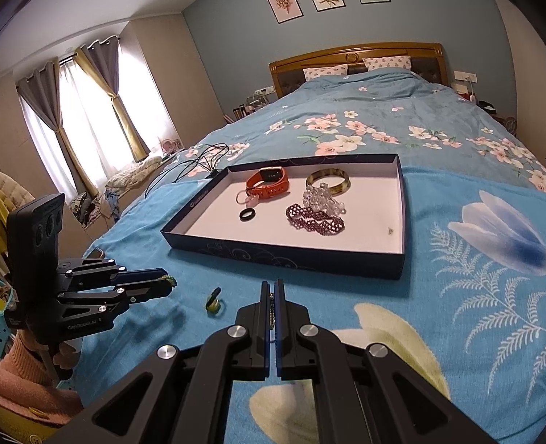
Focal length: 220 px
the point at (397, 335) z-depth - 0.12 metres.
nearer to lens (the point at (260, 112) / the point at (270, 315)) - The point at (270, 315).
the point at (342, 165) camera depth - 0.31 metres.
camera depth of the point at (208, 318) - 0.19 metres.
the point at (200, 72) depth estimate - 2.34 metres.
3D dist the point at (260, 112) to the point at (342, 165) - 1.37 metres.
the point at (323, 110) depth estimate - 0.85 metres.
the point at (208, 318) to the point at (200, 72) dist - 3.11 metres.
